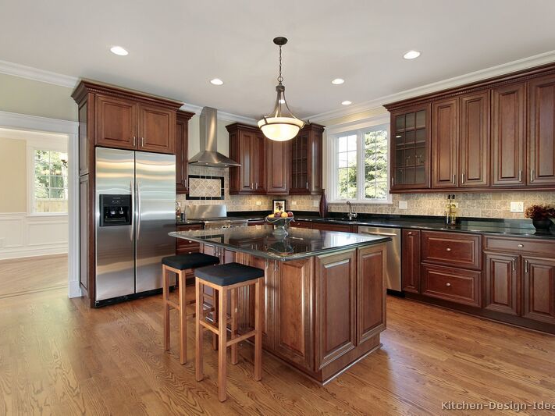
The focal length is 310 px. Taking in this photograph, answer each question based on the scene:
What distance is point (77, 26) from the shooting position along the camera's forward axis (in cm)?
267

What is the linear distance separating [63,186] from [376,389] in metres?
7.44

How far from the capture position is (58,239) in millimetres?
6735

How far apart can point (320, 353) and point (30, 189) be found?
7.05 meters

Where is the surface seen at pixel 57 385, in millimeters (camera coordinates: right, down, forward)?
(-1438, 1164, 2056)

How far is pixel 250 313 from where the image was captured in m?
2.49

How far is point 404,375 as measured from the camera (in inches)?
85.2

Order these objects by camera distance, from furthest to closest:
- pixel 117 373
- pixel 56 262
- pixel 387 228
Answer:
pixel 56 262, pixel 387 228, pixel 117 373

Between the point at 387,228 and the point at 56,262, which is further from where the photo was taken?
the point at 56,262

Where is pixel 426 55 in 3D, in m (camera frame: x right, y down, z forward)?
(1.52, -1.55, 3.17)

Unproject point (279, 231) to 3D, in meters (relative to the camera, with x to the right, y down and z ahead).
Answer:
(0.02, 0.20, 2.71)

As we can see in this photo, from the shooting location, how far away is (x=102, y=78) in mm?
3746

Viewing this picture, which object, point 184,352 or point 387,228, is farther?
point 387,228

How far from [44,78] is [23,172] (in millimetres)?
3727

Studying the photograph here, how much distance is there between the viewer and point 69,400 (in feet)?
6.27

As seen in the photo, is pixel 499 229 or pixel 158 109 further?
pixel 158 109

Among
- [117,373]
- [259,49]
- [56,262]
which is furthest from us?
[56,262]

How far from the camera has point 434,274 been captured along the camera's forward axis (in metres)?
3.52

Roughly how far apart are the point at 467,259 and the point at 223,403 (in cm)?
277

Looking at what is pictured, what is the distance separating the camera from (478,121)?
3.48 m

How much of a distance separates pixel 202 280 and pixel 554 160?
11.3ft

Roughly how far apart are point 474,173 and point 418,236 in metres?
0.95

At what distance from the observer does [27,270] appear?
5316 millimetres
